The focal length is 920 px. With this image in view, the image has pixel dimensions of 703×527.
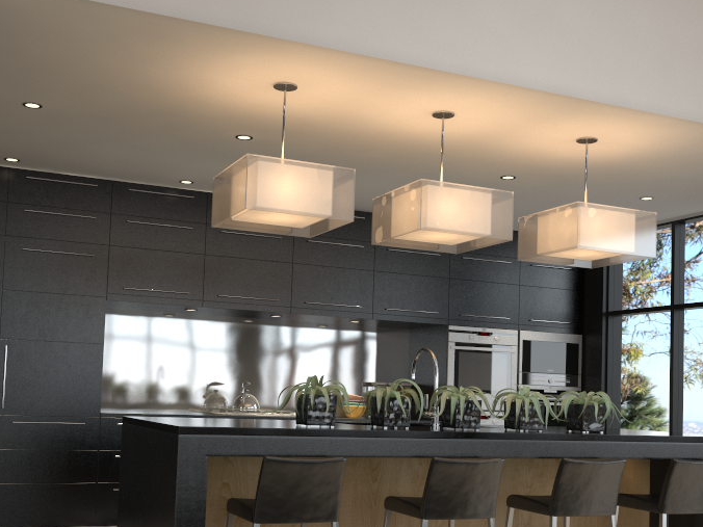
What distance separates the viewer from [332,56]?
4.22 metres

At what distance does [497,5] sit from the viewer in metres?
4.53

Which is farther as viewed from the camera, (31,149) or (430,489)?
(31,149)

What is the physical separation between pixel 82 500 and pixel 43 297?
57.7 inches

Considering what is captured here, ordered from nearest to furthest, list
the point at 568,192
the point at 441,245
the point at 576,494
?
the point at 576,494 → the point at 441,245 → the point at 568,192

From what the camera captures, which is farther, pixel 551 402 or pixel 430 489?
pixel 551 402

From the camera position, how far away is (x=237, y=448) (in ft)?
12.2

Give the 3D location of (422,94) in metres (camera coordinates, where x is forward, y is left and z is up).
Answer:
(4.69, -0.36, 0.84)

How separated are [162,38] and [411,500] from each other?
235 centimetres

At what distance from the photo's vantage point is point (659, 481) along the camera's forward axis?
5.25m

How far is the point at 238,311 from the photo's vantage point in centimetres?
719

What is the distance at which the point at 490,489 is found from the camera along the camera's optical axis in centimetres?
411

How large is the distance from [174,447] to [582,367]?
18.0ft

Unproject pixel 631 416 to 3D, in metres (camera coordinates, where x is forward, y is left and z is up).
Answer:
(7.86, -2.41, -1.31)

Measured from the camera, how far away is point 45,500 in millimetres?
6264

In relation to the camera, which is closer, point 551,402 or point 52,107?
point 52,107

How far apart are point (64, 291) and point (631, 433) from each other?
3966 millimetres

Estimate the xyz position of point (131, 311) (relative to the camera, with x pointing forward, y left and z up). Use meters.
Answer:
(7.37, 1.78, -0.39)

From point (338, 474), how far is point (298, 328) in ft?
13.8

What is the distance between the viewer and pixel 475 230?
4678mm

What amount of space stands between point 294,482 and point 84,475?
323cm

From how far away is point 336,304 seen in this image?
738 centimetres

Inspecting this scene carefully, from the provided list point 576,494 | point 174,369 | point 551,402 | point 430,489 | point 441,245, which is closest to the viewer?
point 430,489
